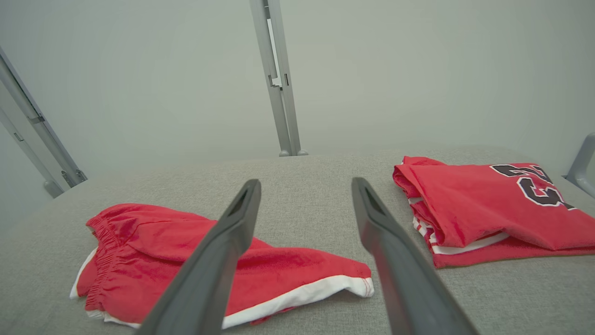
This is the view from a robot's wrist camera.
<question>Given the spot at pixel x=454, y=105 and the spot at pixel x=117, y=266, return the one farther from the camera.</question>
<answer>spot at pixel x=454, y=105</answer>
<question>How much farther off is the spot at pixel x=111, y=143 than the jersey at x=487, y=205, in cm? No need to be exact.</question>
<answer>66</answer>
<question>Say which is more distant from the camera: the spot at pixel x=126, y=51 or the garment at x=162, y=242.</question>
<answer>spot at pixel x=126, y=51</answer>
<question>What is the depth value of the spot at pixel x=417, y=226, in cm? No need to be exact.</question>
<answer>27</answer>
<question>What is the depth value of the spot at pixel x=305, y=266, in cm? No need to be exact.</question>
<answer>24</answer>
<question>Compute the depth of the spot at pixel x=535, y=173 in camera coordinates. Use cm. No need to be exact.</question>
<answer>30</answer>
